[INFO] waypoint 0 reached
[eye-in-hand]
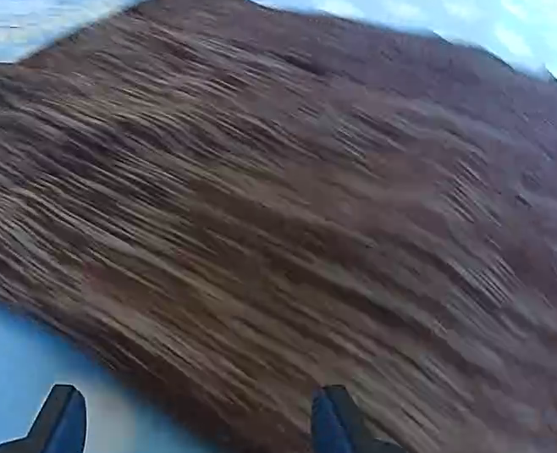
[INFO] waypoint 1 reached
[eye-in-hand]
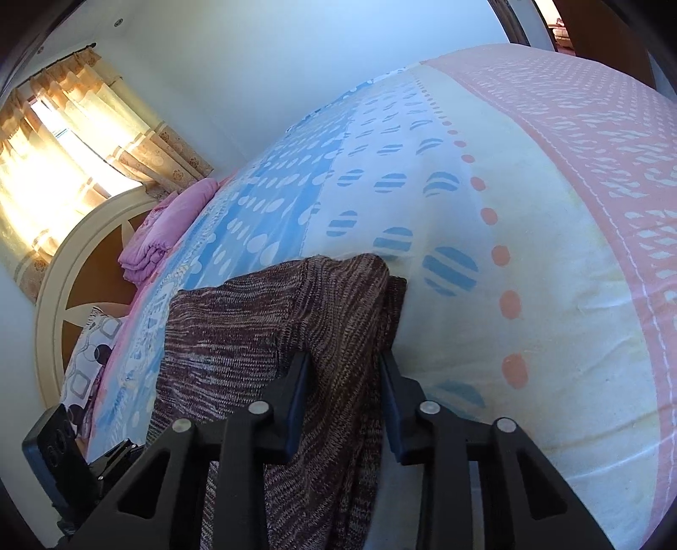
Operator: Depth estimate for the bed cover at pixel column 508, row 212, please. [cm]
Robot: 12.4 cm
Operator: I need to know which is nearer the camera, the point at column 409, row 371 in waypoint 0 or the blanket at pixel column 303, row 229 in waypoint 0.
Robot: the point at column 409, row 371 in waypoint 0
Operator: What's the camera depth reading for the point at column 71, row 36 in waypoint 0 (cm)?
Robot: 27.7 cm
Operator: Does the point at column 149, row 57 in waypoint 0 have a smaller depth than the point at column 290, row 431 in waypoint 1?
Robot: no
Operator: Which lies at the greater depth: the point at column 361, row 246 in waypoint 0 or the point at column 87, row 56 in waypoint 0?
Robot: the point at column 87, row 56 in waypoint 0
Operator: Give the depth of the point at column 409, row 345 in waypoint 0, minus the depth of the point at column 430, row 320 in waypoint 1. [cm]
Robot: 4.6 cm
